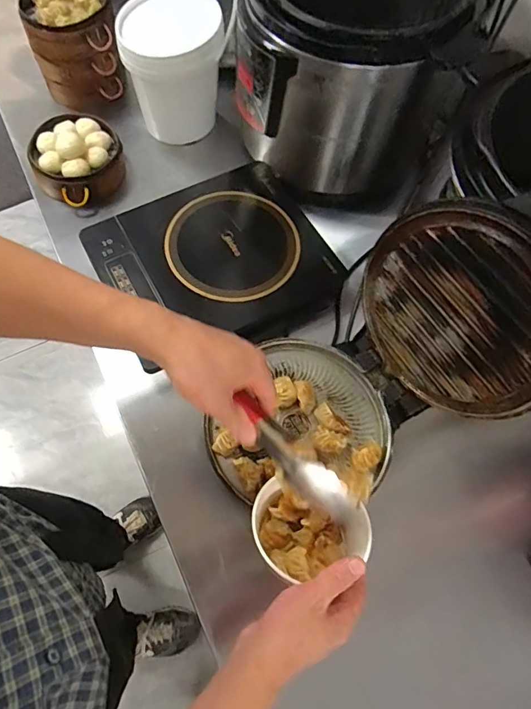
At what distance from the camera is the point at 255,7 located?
655 mm

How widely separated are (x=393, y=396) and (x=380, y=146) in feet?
1.354

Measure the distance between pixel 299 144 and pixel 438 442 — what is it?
1.921 feet

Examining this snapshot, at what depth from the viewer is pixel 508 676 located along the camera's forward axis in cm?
70.5

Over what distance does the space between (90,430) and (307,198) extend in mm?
1021

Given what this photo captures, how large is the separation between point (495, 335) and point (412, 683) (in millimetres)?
597

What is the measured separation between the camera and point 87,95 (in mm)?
865

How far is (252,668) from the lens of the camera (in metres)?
0.375

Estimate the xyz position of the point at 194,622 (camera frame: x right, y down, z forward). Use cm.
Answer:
(-20.8, 73.6, 120.2)

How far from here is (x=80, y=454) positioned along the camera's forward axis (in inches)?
54.30

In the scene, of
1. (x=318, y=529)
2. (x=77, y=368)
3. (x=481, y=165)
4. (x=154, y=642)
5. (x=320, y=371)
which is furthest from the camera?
(x=77, y=368)

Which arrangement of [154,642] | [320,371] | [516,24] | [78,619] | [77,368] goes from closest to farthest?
[78,619]
[320,371]
[516,24]
[154,642]
[77,368]

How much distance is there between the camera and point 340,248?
0.877 meters

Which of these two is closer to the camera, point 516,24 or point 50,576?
point 50,576

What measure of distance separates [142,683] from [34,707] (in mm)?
1041

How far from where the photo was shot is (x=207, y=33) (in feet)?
2.301

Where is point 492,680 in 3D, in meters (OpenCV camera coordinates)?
(0.324, 0.481, 0.710)

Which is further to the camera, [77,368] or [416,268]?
[77,368]

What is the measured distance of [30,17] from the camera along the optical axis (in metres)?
0.755

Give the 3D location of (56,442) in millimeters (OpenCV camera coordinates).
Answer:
(-700, 292, 1383)

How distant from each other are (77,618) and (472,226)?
50.0 cm

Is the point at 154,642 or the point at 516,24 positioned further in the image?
the point at 154,642

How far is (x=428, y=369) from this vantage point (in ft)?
1.905
